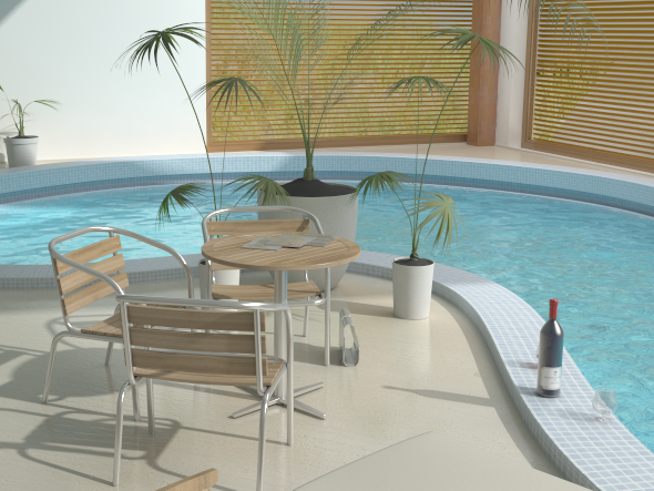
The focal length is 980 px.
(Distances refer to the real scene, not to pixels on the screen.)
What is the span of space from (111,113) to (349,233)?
6974 mm

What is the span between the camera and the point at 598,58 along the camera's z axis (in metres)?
13.0

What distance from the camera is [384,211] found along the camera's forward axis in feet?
34.8

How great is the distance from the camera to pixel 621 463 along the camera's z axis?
3737 mm

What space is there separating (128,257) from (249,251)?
14.0ft

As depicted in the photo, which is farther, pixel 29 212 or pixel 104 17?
pixel 104 17

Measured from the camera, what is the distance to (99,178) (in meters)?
11.6

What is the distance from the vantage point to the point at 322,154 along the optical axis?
41.3 ft

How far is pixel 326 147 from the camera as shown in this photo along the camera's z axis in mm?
13900

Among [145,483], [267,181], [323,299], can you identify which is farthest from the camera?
[267,181]

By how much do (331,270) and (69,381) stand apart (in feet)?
6.84

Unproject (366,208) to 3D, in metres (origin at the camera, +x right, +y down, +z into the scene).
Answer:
(0.43, -0.40, 10.72)

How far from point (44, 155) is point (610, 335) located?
8043 mm

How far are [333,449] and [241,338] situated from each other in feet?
2.46

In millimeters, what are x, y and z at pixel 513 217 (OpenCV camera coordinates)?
(1946, -291, 10346)

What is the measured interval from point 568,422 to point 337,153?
886 centimetres

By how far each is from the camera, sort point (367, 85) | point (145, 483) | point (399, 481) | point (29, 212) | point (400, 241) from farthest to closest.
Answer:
1. point (367, 85)
2. point (29, 212)
3. point (400, 241)
4. point (145, 483)
5. point (399, 481)

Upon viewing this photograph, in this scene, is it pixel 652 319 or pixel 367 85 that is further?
pixel 367 85

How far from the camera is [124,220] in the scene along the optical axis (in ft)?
32.5

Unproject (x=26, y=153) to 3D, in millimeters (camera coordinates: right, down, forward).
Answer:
(-3560, -1088, 11473)

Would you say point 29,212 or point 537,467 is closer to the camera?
point 537,467

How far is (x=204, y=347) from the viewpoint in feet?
11.7

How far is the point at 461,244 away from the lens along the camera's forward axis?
903 centimetres
